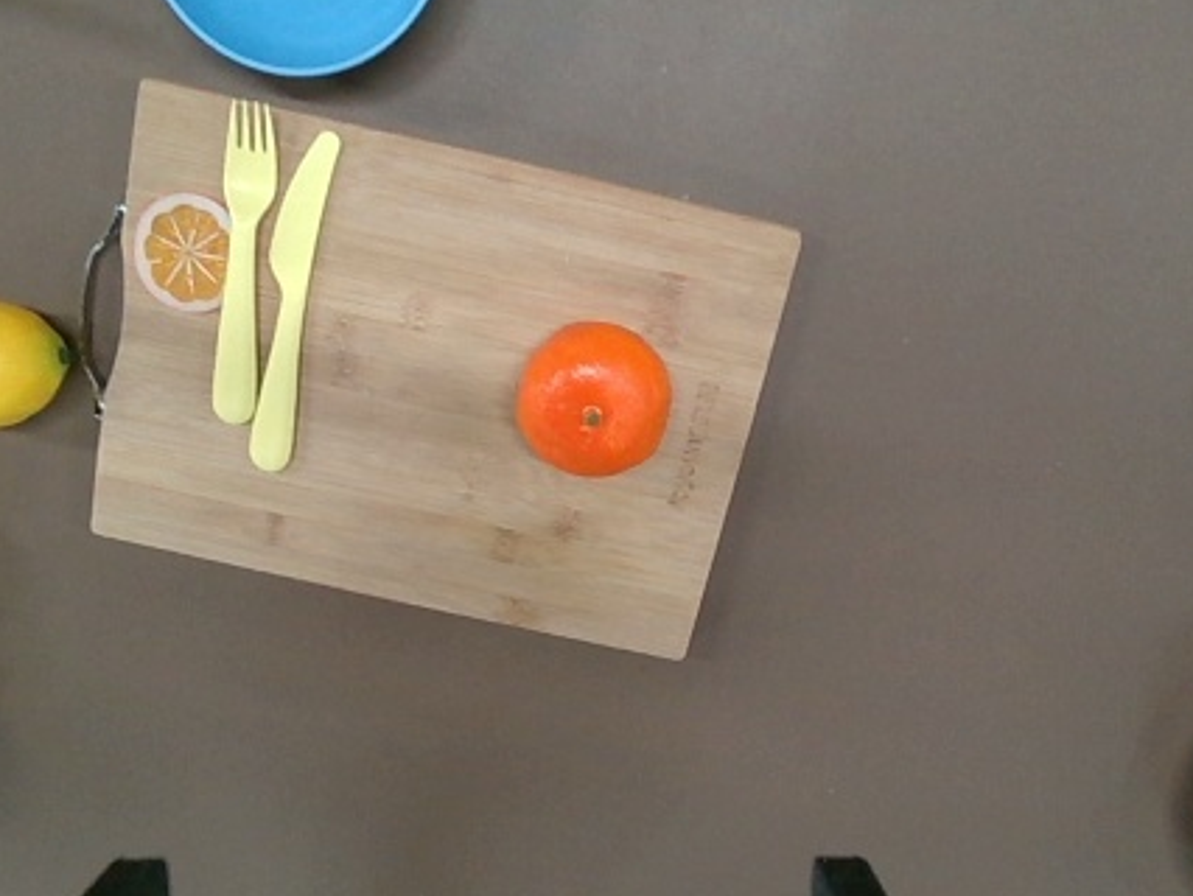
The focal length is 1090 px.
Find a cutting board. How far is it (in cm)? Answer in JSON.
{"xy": [415, 499], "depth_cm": 57.2}
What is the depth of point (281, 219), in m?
0.528
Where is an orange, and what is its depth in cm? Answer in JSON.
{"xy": [595, 390], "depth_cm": 49.5}
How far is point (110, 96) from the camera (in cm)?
52.7
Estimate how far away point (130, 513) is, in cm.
57.5
